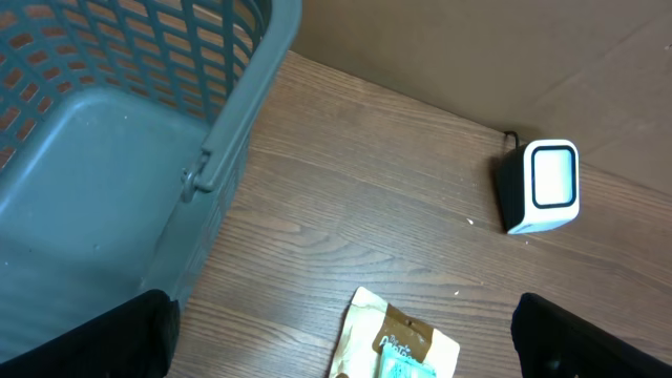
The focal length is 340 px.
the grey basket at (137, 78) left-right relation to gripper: left
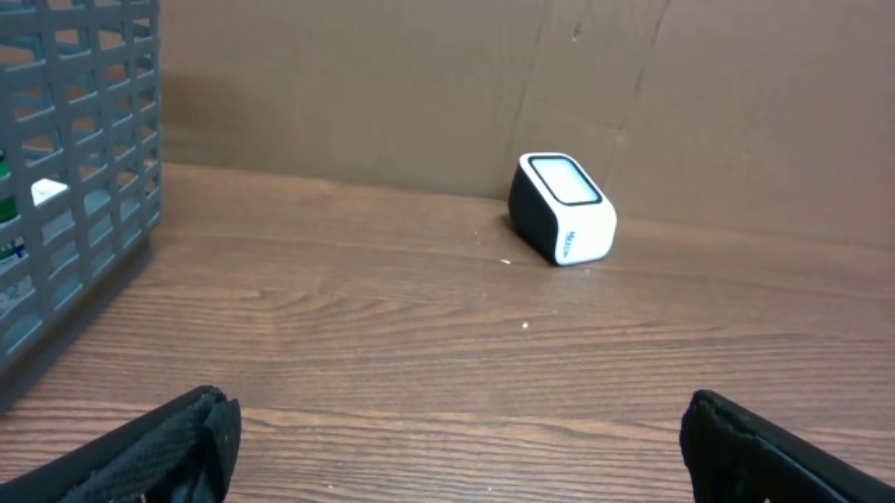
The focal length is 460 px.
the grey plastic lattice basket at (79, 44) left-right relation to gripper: left
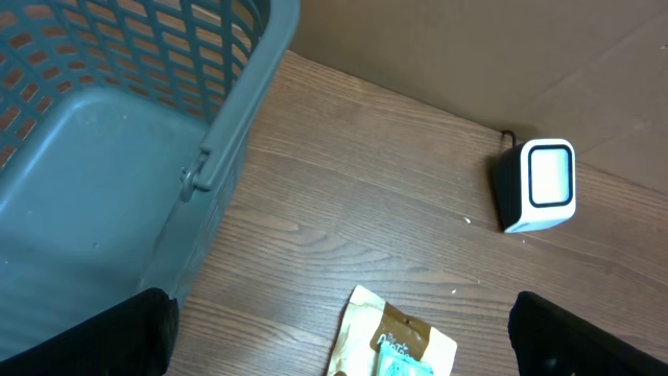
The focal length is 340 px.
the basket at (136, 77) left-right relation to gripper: left
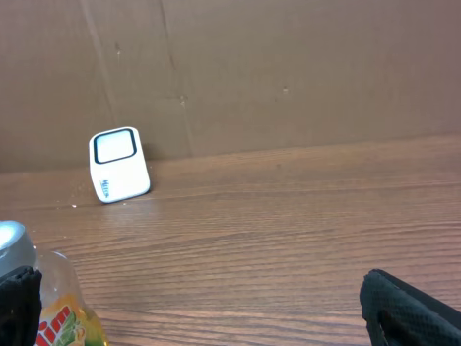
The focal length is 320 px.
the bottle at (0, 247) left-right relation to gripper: left
